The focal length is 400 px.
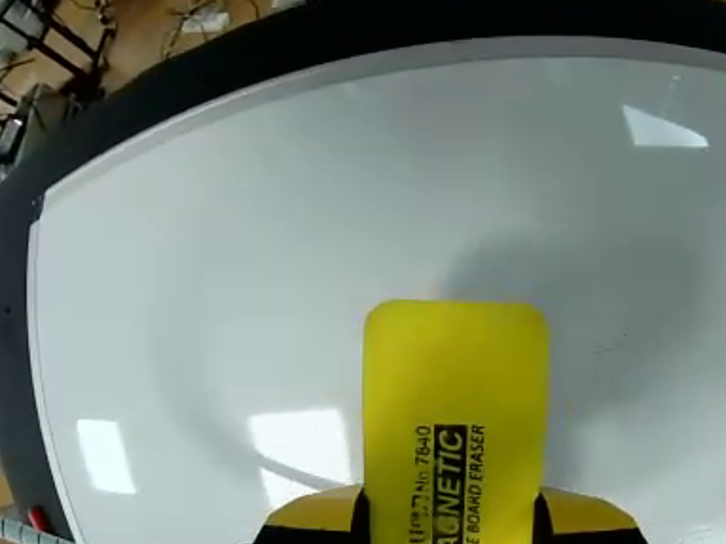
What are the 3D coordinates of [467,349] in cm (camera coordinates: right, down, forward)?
(2.3, 1.8, 8.7)

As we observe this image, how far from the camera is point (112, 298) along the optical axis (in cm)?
20.8

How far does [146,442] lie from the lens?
0.624 ft

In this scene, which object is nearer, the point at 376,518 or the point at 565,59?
the point at 376,518

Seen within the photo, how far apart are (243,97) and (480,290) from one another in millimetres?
166

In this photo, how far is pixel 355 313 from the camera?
0.171m

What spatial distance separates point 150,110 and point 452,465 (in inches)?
10.48

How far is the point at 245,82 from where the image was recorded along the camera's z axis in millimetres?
207

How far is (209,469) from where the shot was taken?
179 mm

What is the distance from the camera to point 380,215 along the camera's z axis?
0.175 meters

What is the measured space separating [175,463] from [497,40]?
0.279m

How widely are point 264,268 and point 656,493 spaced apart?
0.214 m

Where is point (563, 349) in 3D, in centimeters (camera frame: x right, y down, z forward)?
(8.2, 3.1, 14.8)

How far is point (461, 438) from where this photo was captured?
0.273 ft

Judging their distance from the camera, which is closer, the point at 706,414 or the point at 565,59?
the point at 706,414

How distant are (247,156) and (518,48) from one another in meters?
0.148

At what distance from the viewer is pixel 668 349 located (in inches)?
5.32

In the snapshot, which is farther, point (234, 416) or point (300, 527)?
point (234, 416)

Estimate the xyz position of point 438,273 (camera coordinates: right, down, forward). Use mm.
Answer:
(31, 1, 165)

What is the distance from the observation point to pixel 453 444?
0.274 feet

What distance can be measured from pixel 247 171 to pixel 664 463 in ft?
0.810
